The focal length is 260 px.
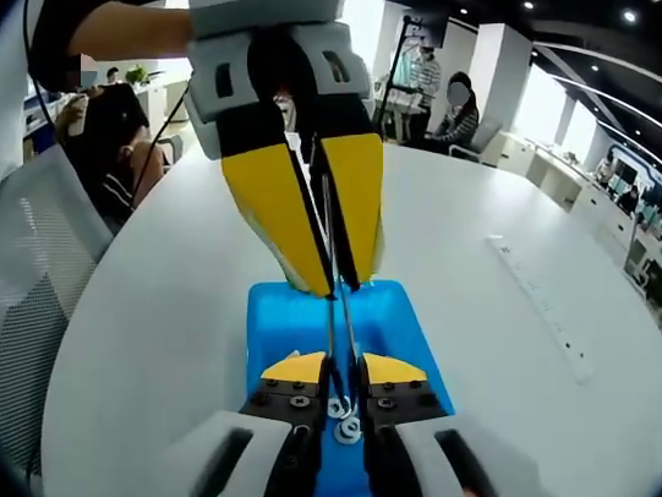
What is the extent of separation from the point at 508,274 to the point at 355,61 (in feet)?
1.189

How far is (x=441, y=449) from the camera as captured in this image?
0.147ft

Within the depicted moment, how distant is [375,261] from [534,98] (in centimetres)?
525.0

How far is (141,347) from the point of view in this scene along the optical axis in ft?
0.557

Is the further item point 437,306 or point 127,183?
point 127,183

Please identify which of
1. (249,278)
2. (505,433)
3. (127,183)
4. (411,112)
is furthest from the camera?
(411,112)

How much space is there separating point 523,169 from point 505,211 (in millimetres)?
2638

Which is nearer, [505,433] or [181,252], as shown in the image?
[505,433]

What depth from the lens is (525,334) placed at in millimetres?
235

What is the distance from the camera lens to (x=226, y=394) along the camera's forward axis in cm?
16.2

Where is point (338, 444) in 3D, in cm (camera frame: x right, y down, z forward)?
(0.3, 13.9, 14.4)

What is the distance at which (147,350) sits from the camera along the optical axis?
0.557 ft

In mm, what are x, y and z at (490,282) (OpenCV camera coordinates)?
(215, 48, 302)

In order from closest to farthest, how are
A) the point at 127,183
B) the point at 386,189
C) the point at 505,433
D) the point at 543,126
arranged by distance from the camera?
the point at 505,433 → the point at 386,189 → the point at 127,183 → the point at 543,126

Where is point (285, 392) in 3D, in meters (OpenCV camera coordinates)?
(-0.015, 0.047, 0.075)

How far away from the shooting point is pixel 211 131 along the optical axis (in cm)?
7.9

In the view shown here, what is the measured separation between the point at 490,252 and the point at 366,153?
36.8 cm

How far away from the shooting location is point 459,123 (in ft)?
5.727

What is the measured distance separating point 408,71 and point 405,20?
0.430m

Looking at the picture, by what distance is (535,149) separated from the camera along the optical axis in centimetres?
210.3

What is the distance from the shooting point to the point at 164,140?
0.898 metres

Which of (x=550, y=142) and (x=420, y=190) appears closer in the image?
(x=420, y=190)

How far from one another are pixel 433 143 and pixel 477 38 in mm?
3044
